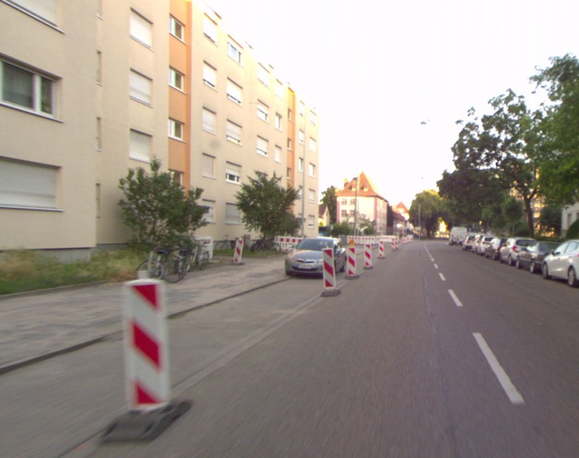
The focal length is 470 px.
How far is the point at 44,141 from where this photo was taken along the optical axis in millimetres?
16382

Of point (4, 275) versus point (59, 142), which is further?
point (59, 142)

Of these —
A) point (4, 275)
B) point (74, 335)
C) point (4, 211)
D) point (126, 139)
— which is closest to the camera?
point (74, 335)

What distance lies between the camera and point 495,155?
3598 cm

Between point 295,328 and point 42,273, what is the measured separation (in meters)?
7.97

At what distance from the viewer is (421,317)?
9.03m

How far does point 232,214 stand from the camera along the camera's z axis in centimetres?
3414

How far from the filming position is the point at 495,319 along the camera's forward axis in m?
8.28

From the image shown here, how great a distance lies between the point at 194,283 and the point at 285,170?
28.5 m

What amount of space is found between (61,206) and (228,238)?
1666cm

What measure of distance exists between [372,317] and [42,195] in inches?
454

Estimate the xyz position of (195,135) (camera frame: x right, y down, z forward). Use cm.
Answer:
(-481, -530, 2940)

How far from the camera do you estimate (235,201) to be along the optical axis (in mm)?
34240

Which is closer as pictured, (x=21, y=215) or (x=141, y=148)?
(x=21, y=215)

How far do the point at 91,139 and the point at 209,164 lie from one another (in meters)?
13.3

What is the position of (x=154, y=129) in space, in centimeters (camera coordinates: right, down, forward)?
(-611, -484, 2581)

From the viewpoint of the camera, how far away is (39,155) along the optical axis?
53.3 feet

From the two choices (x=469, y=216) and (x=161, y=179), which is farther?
(x=469, y=216)

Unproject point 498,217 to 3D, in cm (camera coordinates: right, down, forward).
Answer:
(2473, -147, 5111)

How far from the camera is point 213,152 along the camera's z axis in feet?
103

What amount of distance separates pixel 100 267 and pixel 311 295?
6537 mm

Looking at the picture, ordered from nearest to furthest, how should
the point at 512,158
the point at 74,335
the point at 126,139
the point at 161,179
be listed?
the point at 74,335 < the point at 161,179 < the point at 126,139 < the point at 512,158

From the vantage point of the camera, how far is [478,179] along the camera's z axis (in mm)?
34199
